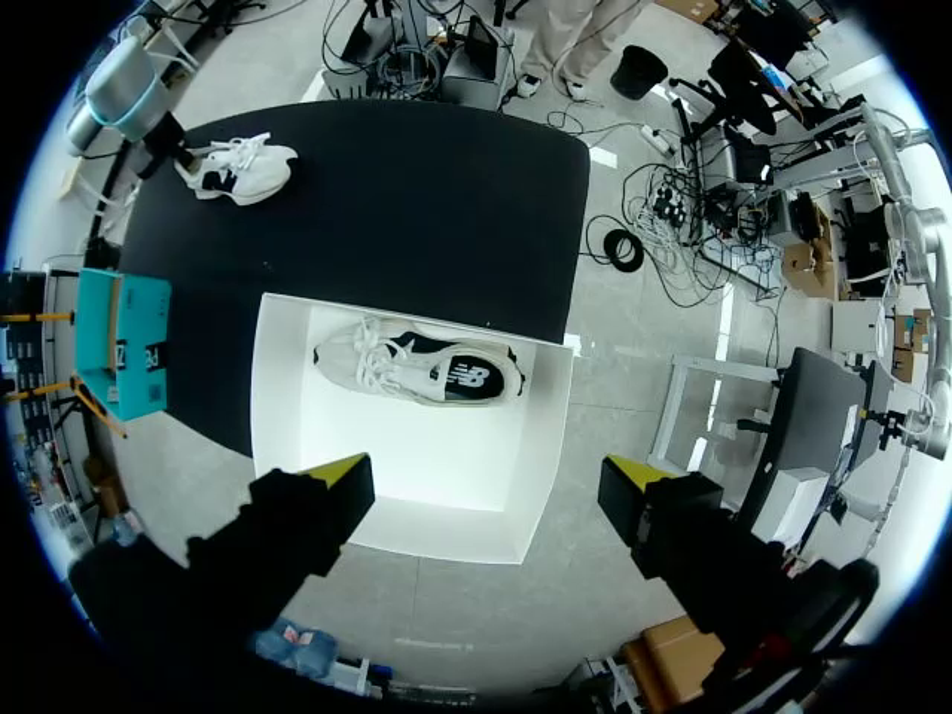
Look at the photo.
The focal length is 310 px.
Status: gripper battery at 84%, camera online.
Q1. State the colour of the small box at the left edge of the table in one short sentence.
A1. The small box is teal.

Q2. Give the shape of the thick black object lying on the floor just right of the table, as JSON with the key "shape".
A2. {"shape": "ring"}

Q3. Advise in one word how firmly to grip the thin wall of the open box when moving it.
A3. Gently

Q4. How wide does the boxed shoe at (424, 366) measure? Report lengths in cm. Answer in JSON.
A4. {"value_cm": 8.2}

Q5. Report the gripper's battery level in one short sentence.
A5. The gripper battery is at 84%.

